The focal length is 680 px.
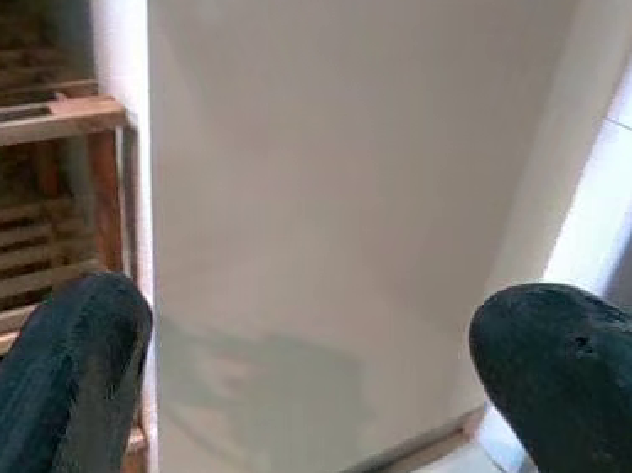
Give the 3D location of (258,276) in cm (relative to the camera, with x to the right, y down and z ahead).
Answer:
(-5.1, 3.6, 59.8)

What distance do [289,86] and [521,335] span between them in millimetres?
437

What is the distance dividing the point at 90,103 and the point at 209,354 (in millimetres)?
255

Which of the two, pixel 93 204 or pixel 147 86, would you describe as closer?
pixel 147 86

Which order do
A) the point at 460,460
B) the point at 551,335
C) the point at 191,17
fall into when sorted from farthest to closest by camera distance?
the point at 460,460, the point at 191,17, the point at 551,335

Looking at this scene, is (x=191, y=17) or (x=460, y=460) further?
(x=460, y=460)

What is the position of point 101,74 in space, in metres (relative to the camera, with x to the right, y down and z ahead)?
(-0.162, -0.122, 0.512)

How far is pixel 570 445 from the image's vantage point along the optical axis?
82 mm

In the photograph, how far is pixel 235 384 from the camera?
66.8 cm

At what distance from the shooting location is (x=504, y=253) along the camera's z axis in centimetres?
79.5

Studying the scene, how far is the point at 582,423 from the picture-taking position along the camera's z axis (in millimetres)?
78

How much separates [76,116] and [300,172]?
0.18 meters

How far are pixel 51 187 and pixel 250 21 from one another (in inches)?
14.52

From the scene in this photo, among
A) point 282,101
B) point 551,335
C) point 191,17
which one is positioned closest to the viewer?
point 551,335

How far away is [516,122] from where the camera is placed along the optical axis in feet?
2.28

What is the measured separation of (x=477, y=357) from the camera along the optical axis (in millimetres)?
104

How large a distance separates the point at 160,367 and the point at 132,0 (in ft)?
1.04

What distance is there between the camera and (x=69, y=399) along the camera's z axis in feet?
0.22

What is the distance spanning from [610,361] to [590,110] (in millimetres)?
741

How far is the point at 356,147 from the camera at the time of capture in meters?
0.57

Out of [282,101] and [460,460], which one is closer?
[282,101]

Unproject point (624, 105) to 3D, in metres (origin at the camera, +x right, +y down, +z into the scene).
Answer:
(0.324, -0.138, 0.751)

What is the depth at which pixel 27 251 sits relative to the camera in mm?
654
